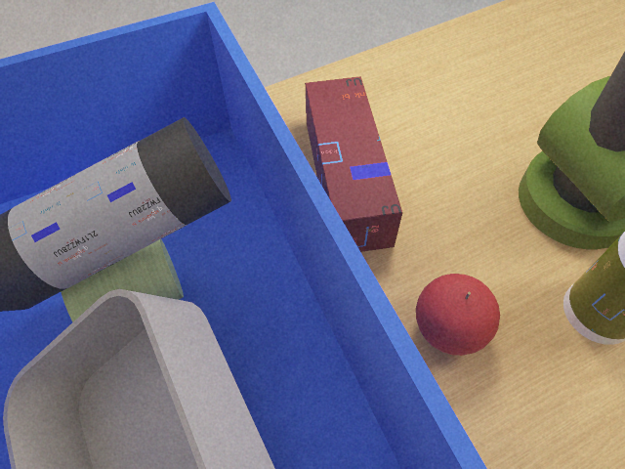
From the camera's point of view, which is nearer: the box at (353,161) or the point at (79,285)?
(a) the box at (353,161)
(b) the point at (79,285)
(b) the point at (79,285)

Length of the straight line joining the box at (353,161) and the point at (201,429)?
(a) 31.2 centimeters
(b) 15.5 centimeters
(c) 63.0 centimeters
(a) 31.2 centimeters

How far does the point at (554,184) lie from the point of view of this shot?
(a) 54.1 centimeters
(b) 116.5 centimeters
(c) 36.9 centimeters
(d) 79.4 centimeters
(a) 54.1 centimeters

